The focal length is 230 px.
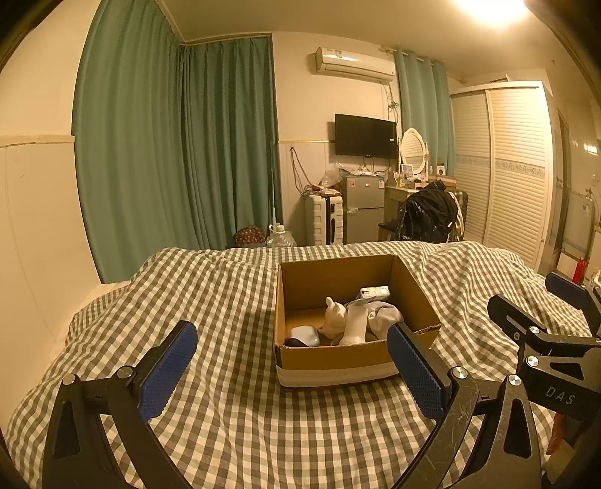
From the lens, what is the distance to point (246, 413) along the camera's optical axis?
241mm

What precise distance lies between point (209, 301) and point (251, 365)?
14.1 cm

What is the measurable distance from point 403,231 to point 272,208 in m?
1.361

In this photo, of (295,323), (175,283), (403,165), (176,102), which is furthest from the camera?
(403,165)

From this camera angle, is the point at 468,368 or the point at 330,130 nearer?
the point at 468,368

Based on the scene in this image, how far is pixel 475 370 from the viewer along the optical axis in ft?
0.725

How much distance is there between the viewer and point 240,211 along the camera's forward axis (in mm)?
2323

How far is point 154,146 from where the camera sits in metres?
1.212

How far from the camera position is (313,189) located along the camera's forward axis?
2.099 meters

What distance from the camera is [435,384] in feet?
0.203

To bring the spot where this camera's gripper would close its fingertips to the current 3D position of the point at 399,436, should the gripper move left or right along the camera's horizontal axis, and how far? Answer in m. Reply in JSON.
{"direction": "right", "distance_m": 0.129}

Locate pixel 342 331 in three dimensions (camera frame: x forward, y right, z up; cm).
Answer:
(34.0, 7.8, -11.4)

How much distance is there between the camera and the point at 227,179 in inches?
84.21

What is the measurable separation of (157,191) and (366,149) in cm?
197.6

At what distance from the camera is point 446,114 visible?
2005 millimetres

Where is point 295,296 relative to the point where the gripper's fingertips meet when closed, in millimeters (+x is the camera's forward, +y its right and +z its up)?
(294, 7, -38)

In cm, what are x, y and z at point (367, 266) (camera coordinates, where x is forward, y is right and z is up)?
(40.2, 13.7, -1.6)

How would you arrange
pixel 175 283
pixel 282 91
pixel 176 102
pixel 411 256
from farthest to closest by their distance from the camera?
1. pixel 282 91
2. pixel 176 102
3. pixel 411 256
4. pixel 175 283

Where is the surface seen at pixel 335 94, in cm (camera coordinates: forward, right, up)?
(191.5, 45.9, 167.3)

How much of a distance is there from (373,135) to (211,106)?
1.672m

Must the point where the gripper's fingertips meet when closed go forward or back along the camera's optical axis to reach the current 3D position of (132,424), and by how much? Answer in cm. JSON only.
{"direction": "back", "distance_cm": 8.9}

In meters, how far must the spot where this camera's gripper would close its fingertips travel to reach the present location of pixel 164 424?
0.199

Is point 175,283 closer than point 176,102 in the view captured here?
Yes

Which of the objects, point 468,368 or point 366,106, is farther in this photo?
point 366,106

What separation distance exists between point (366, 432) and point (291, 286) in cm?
27.4

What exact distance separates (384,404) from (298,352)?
15.1 cm

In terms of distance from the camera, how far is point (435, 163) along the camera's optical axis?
2.221 metres
